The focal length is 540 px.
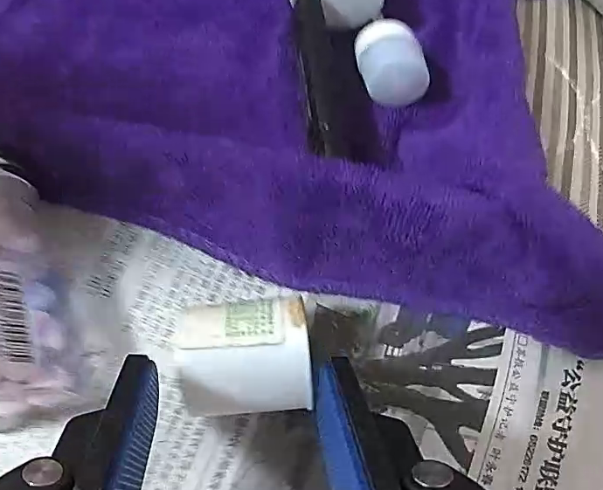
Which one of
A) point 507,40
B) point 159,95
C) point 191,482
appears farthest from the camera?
point 159,95

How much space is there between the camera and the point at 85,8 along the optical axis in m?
0.21

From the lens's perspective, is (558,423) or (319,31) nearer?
(558,423)

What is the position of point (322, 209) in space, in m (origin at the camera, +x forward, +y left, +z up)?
(0.136, -0.005, 0.009)

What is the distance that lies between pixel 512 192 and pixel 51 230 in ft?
0.46

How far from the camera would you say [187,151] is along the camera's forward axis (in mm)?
134

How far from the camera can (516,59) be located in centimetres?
15.7

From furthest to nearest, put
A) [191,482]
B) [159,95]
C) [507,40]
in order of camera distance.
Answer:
[159,95] → [507,40] → [191,482]

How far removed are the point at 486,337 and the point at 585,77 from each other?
0.443 ft

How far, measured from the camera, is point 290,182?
0.13 meters

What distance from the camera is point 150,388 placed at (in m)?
0.11

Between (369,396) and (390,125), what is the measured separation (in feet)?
0.29

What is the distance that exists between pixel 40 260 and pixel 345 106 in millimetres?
101

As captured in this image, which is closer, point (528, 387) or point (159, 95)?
point (528, 387)

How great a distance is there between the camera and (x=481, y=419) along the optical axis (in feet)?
0.46

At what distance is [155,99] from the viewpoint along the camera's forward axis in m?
0.18

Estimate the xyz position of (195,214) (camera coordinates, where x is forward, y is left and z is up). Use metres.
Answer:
(0.147, 0.029, 0.009)

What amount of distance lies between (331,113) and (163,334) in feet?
0.27

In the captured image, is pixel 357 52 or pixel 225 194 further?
pixel 357 52

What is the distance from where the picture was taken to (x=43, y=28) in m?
0.20

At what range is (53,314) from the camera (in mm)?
132

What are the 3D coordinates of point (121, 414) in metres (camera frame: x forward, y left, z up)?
(0.093, 0.033, -0.032)

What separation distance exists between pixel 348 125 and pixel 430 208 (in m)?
0.04
